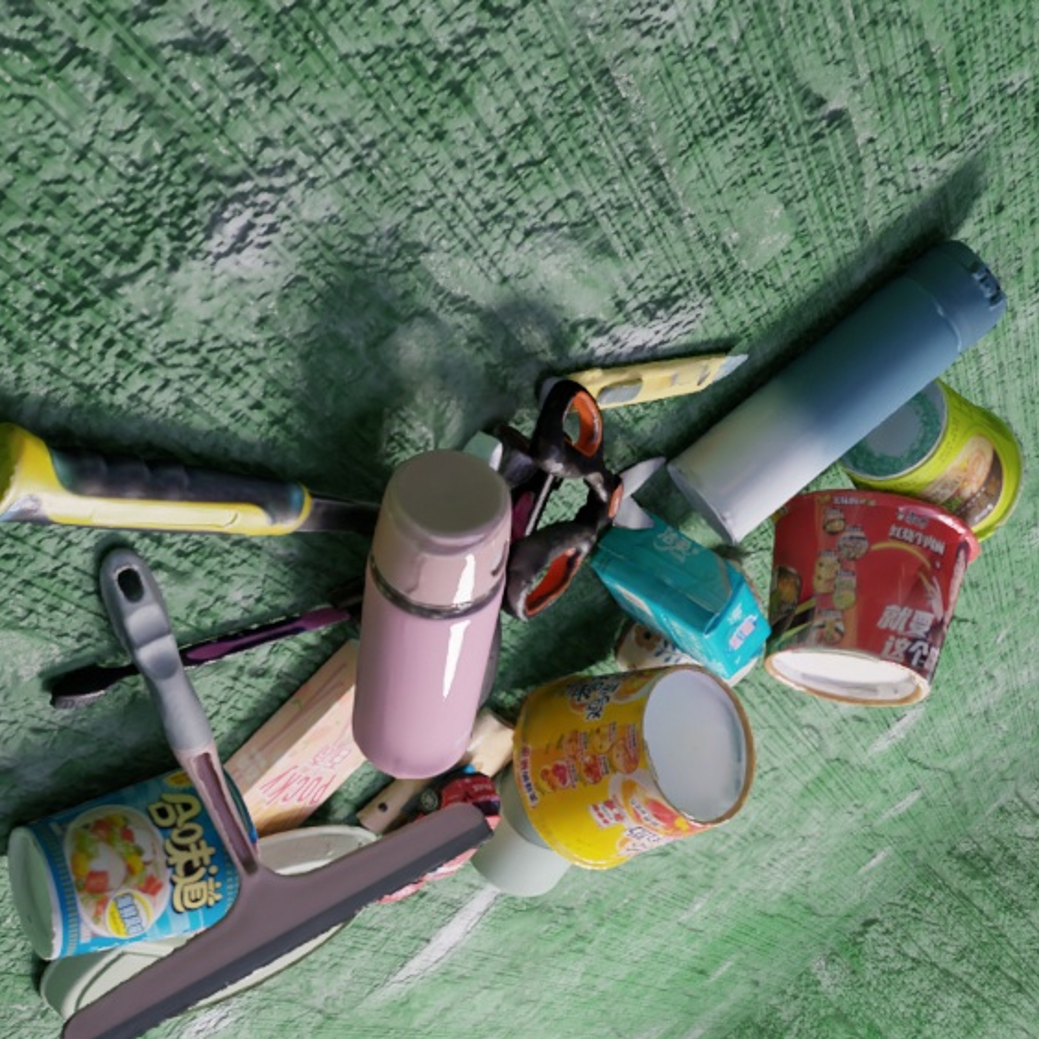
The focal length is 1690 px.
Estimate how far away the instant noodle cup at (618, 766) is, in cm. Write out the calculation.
Opposite edges: (512, 766), (754, 766)
True span across the view ≈ 16.2 cm
Span in the image = 754 - 512 = 242 px
Depth = focal length × true span / span in the image = 1690 × 16.2 / 242 = 113.1 cm
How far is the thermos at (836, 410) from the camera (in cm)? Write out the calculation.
Opposite edges: (695, 511), (986, 265)
True span across the view ≈ 22.6 cm
Span in the image = √((986 - 695)² + (511 - 265)²) = 381 px
Depth = focal length × true span / span in the image = 1690 × 22.6 / 381 = 100.2 cm
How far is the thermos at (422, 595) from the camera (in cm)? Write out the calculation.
Opposite edges: (453, 451), (409, 778)
True span across the view ≈ 16.2 cm
Span in the image = √((453 - 409)² + (778 - 451)²) = 330 px
Depth = focal length × true span / span in the image = 1690 × 16.2 / 330 = 83.0 cm
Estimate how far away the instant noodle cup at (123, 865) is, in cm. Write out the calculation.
Opposite edges: (16, 911), (220, 836)
True span across the view ≈ 11.4 cm
Span in the image = √((220 - 16)² + (911 - 836)²) = 217 px
Depth = focal length × true span / span in the image = 1690 × 11.4 / 217 = 88.8 cm
